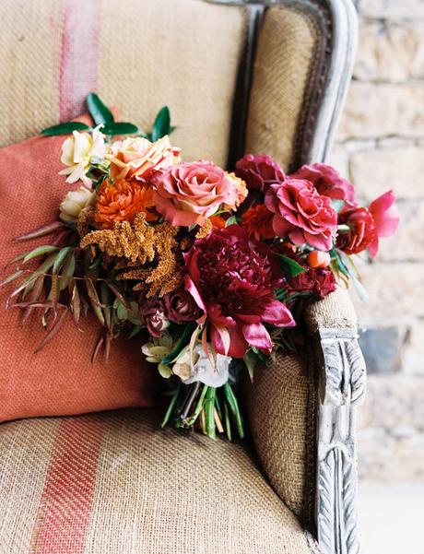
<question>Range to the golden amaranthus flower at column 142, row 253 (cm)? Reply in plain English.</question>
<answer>Measured from the camera, the golden amaranthus flower at column 142, row 253 is 83.7 centimeters away.</answer>
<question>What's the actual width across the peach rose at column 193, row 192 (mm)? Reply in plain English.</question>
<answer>The peach rose at column 193, row 192 is approximately 83 millimeters in width.</answer>
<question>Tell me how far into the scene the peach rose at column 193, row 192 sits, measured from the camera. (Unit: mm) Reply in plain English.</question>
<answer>The estimated depth of the peach rose at column 193, row 192 from the camera is 800 millimeters.</answer>
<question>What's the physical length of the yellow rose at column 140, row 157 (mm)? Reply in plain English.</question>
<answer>The real-world length of the yellow rose at column 140, row 157 comes to approximately 72 millimeters.</answer>
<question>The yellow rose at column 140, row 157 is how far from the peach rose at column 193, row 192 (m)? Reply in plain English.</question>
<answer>Between the peach rose at column 193, row 192 and the yellow rose at column 140, row 157, the distance is 0.085 meters.</answer>
